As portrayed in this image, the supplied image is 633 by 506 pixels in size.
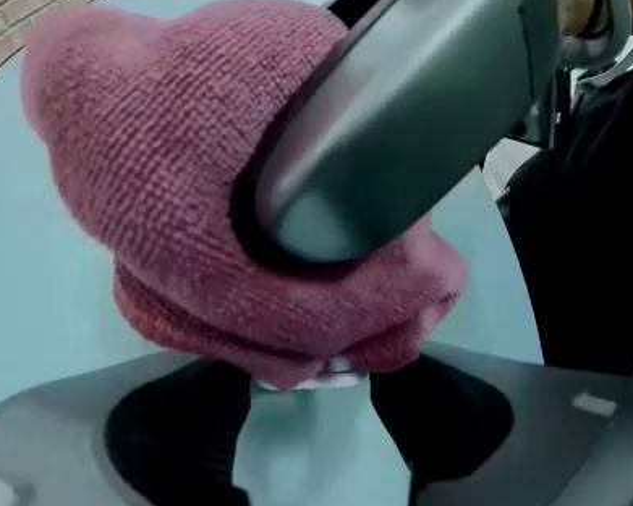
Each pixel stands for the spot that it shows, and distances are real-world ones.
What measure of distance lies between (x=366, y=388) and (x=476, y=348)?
6.7cm

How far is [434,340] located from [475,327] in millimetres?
29

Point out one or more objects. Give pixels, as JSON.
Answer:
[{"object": "cloth", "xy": [156, 165]}]

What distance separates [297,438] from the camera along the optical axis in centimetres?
9.6

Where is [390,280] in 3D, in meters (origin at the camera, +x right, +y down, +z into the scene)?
(0.020, 0.008, 0.065)

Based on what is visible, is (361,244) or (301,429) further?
(301,429)

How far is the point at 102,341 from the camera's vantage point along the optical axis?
93 mm

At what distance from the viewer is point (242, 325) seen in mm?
55

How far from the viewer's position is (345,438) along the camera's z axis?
97mm

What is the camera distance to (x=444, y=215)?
15.3cm

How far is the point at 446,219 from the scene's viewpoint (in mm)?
151

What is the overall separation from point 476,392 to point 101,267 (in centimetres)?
16.0

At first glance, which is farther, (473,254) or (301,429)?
(473,254)

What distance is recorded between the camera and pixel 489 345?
0.122 meters

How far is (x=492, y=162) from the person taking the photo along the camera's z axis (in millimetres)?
1385

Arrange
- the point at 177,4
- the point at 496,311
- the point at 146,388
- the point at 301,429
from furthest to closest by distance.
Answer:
the point at 177,4
the point at 496,311
the point at 301,429
the point at 146,388

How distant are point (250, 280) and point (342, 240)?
0.021 meters

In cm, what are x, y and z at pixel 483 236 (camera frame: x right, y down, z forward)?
(11.6, -0.8, 15.2)
